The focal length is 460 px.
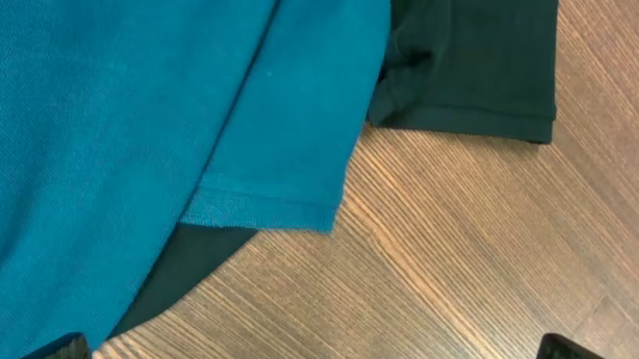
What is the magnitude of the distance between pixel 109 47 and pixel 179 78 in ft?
0.10

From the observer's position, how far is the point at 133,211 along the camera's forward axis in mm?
202

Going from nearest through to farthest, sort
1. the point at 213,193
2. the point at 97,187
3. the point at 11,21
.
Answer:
1. the point at 11,21
2. the point at 97,187
3. the point at 213,193

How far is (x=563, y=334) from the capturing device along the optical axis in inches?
12.03

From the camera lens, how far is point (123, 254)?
0.664 feet

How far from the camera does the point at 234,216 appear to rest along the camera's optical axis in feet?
0.72

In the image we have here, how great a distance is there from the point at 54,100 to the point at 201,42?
0.07 metres

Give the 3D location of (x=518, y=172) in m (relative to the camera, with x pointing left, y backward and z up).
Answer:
(-0.127, -0.292, 0.004)

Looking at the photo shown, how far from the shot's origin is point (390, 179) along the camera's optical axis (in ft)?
0.86

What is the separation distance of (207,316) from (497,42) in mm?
226

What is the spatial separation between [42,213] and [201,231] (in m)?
0.07

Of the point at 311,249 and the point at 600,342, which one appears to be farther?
the point at 600,342

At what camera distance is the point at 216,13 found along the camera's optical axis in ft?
0.67

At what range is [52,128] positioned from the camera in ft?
0.60

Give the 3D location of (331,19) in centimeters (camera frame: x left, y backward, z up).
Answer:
(-0.6, -21.9, 7.6)

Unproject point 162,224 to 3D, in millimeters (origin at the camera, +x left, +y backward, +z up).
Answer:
(72, -207, -21)

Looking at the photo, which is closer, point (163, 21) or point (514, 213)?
point (163, 21)

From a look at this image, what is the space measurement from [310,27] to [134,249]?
0.13 metres

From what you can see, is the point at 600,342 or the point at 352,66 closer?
the point at 352,66

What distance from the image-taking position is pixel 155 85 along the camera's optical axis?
0.20m

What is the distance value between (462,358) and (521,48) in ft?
0.63

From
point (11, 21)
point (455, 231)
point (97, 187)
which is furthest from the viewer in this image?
point (455, 231)

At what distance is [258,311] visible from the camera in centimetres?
23.9
